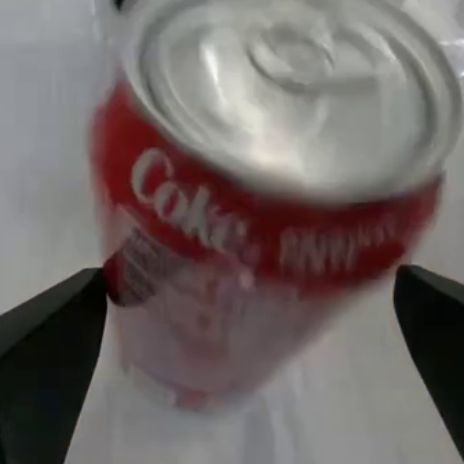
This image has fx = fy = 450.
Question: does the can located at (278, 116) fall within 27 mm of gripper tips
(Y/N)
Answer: N

